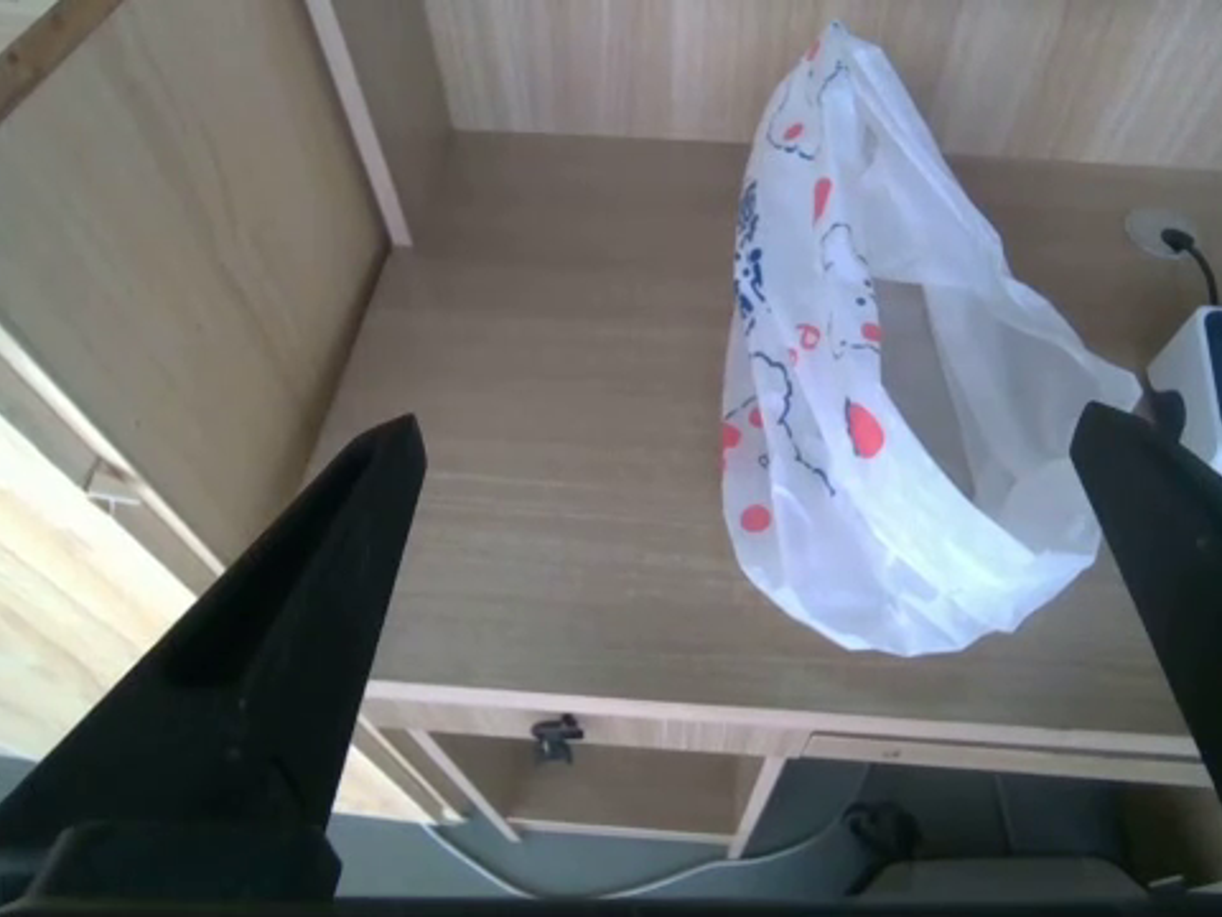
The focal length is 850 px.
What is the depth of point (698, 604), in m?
0.460
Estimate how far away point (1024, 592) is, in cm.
39.4
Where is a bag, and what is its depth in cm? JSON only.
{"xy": [874, 459], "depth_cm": 38.9}
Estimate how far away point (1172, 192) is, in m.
0.655
